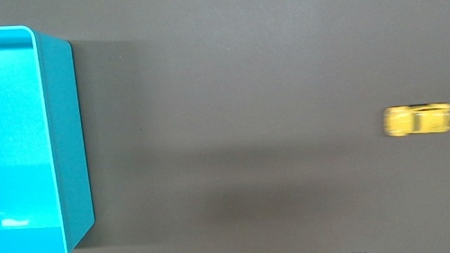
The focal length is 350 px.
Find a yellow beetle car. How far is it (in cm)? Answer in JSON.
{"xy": [439, 116], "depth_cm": 54.8}
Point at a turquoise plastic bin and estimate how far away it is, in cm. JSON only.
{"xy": [37, 213], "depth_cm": 57.5}
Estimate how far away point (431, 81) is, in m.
0.554
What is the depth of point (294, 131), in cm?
56.2
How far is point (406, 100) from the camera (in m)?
0.558
